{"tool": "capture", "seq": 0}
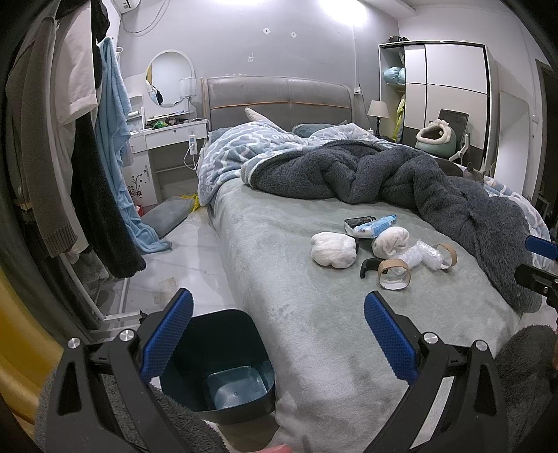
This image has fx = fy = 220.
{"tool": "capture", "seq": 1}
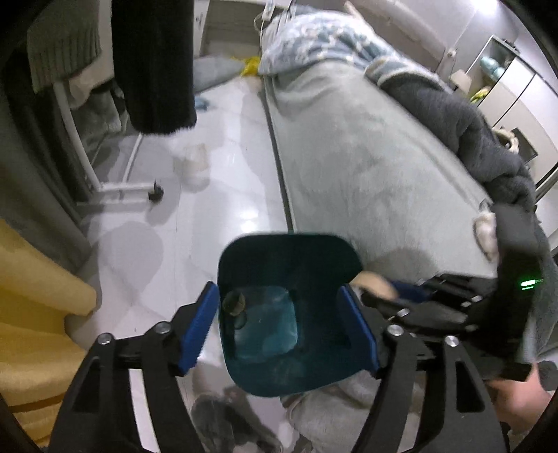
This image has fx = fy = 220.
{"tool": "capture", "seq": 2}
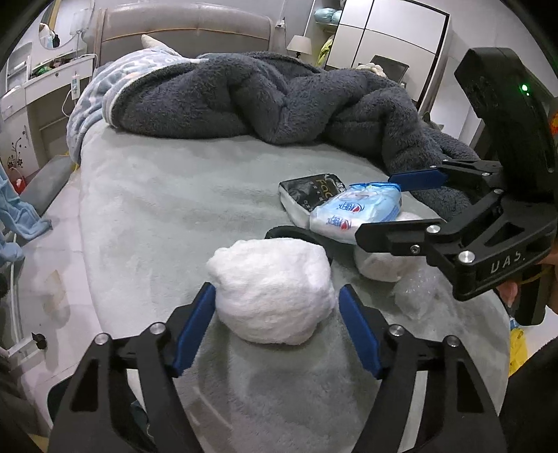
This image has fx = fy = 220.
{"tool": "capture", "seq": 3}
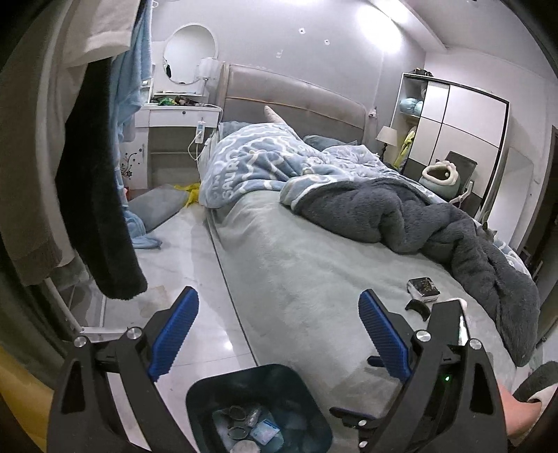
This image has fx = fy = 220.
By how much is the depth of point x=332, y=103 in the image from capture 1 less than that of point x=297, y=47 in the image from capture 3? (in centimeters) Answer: 99.3 cm
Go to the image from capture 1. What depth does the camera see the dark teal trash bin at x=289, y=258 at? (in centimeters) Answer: 39.8 cm
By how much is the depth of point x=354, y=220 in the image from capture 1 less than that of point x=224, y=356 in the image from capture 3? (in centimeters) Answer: 26.7 cm
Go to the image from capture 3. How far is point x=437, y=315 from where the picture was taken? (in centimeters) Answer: 12.4 cm
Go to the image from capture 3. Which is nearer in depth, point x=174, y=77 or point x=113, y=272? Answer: Point x=113, y=272
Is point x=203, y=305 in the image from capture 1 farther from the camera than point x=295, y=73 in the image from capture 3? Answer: No
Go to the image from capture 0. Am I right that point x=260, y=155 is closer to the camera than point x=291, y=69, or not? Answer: Yes
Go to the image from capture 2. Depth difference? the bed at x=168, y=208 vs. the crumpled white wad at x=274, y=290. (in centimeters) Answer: 7.4 cm
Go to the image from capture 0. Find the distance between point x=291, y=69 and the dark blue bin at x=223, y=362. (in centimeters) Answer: 230.7 cm
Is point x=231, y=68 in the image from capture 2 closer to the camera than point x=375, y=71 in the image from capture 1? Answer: Yes
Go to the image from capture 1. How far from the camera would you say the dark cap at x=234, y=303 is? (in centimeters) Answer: 50.5 cm
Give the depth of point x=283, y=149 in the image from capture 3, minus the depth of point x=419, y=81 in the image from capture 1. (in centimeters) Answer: 60.0 cm
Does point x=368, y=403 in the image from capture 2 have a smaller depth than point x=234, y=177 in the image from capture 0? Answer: Yes
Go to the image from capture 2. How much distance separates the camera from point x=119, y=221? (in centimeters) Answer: 16.2 cm
